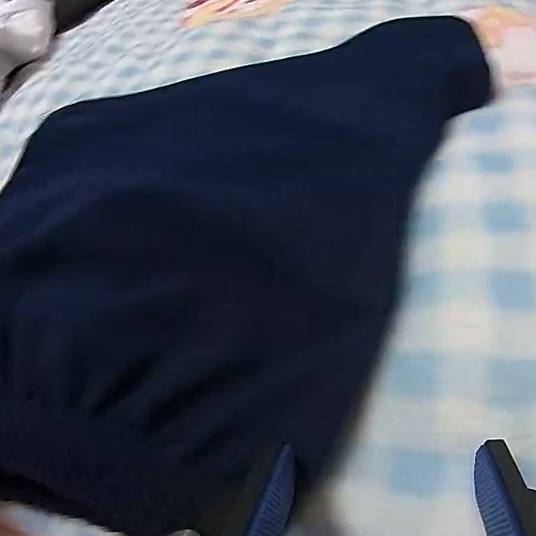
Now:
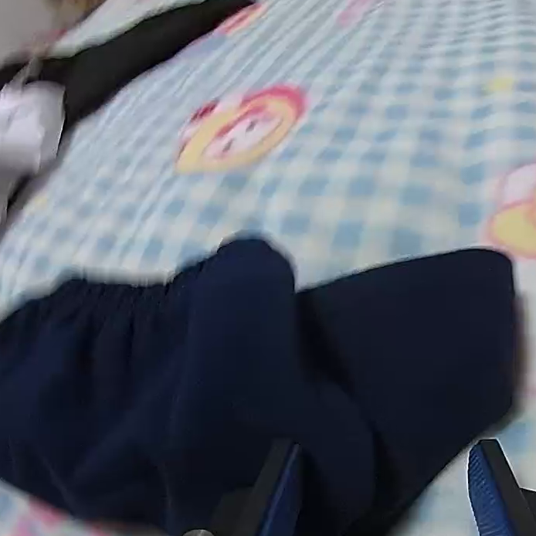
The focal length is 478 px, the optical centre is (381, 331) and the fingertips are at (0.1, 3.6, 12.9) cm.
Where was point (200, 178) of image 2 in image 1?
[216, 23]
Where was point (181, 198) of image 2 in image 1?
[200, 35]
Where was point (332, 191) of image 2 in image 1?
[329, 22]
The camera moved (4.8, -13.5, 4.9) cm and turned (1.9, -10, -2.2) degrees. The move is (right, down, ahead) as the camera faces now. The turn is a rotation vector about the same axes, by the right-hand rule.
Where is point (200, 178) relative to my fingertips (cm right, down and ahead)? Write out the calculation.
Match in image 1: (216, 23)
Lens distortion: too large to triangulate
Depth by eye: about 27.4 cm
Right of the camera: about -11.4 cm
Down from the camera: about -9.6 cm
From the fingertips = (right, down, depth) - fingertips = (-11.4, -9.6, 27.4) - (0.1, 3.6, 12.9) = (-11.5, -13.2, 14.5) cm
Would closing now pinch that exact spot? no
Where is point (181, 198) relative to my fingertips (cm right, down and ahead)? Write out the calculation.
Match in image 1: (200, 35)
Lens distortion: too large to triangulate
Depth by eye: about 26.4 cm
Right of the camera: about -12.1 cm
Down from the camera: about -8.0 cm
From the fingertips = (right, down, depth) - fingertips = (-12.1, -8.0, 26.4) - (0.1, 3.6, 12.9) = (-12.2, -11.6, 13.5) cm
Would closing now pinch that exact spot? no
